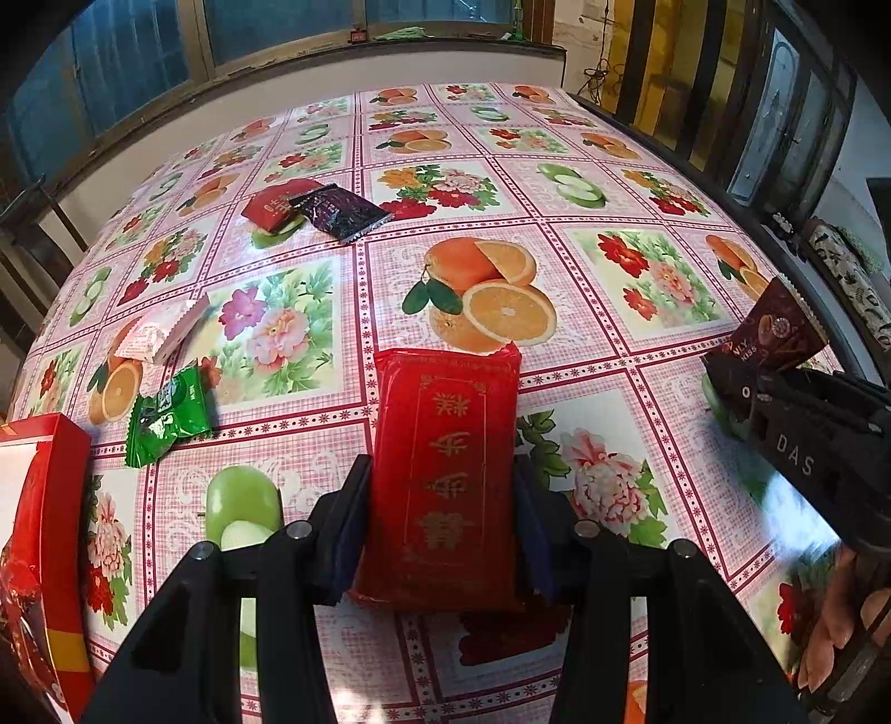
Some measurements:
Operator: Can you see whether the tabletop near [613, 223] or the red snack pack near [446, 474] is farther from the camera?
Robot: tabletop
